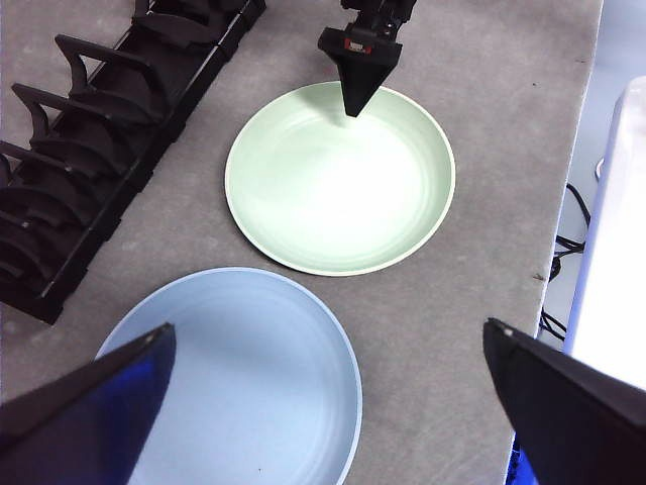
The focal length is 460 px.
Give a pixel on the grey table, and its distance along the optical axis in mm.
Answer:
[504,153], 423 mm

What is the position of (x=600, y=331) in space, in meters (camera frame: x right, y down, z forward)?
(0.207, 0.068, 0.354)

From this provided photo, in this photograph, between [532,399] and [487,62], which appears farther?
[487,62]

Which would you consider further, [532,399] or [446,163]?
[446,163]

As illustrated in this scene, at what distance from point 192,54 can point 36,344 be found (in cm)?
31.8

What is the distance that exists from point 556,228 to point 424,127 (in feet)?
0.477

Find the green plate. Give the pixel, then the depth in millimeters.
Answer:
[337,187], 418 millimeters

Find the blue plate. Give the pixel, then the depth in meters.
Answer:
(241, 383), 0.344 meters

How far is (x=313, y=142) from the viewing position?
439mm

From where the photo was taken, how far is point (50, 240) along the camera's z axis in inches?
14.31

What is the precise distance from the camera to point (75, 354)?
0.368m

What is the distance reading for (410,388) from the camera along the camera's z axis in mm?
341

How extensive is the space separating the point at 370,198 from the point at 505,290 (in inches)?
5.38

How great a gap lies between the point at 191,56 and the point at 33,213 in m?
0.222

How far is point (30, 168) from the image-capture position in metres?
0.418

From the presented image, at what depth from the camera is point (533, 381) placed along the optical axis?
102 mm

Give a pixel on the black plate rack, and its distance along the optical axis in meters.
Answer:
[90,153], 0.420 meters

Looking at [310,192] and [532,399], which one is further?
[310,192]

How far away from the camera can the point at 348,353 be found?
33.1cm

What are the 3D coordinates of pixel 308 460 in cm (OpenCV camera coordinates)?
(-1.5, 15.0, 31.9)

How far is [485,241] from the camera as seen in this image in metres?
0.387
